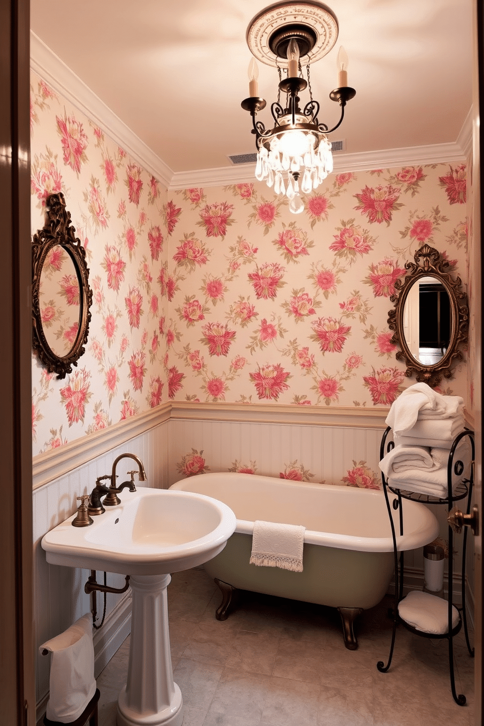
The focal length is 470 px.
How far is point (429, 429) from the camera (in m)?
2.06
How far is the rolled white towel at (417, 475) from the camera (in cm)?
203.7
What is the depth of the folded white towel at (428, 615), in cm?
214.5
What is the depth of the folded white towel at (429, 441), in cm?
207.8
